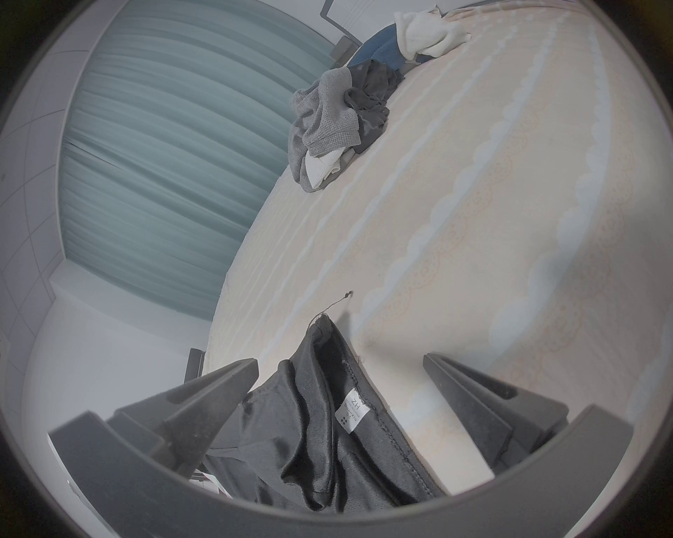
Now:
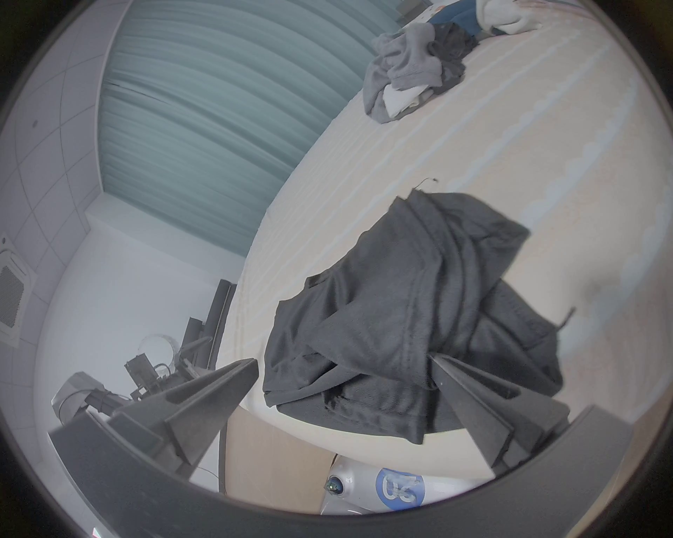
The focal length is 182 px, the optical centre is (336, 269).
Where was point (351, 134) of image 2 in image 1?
[287, 201]
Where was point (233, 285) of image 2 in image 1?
[204, 353]
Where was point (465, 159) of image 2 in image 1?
[384, 260]
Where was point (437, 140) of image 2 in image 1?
[356, 225]
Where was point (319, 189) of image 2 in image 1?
[260, 268]
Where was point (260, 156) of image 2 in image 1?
[214, 220]
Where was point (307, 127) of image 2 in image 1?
[256, 186]
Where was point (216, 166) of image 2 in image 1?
[172, 232]
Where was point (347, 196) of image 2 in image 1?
[278, 288]
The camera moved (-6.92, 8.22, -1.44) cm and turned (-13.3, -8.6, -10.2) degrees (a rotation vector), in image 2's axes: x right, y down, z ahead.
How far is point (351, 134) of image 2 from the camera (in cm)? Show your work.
Match in image 1: (287, 201)
Lens distortion: too large to triangulate
Estimated depth ≈ 48.3 cm
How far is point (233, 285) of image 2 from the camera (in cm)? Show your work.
Match in image 1: (204, 353)
Lens distortion: too large to triangulate
Estimated depth ≈ 234.5 cm
